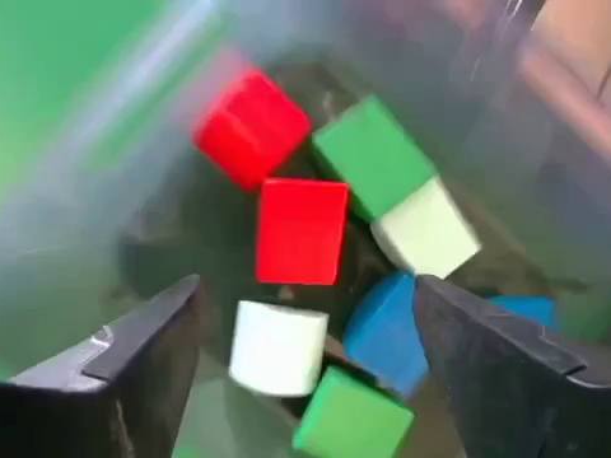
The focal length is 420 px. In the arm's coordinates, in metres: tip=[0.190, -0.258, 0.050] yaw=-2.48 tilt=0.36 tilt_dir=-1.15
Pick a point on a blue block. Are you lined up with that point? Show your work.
Blue block: at (386, 332)
Spot straight below the gripper: (299, 278)
Offset right in the image ~ 0.032 m
Offset up in the image ~ -0.020 m
Image right, in the arm's axes = (cos(yaw), sin(yaw)) = (cos(-2.48), sin(-2.48)) = (-0.789, -0.614)
Image up, in the arm's axes = (-sin(yaw), cos(yaw)) = (0.614, -0.789)
Move = offset right * image right + offset up * image up = 0.032 * (-0.789, -0.614) + (-0.020) * (0.614, -0.789) = (-0.038, -0.004) m
Target = tip + move = (0.190, -0.258) + (-0.038, -0.004) = (0.152, -0.262) m
Distance to move = sqrt((-0.038)**2 + (-0.004)**2) = 0.038 m
Lined up (within 0.02 m)? 0.038 >= 0.02, so no
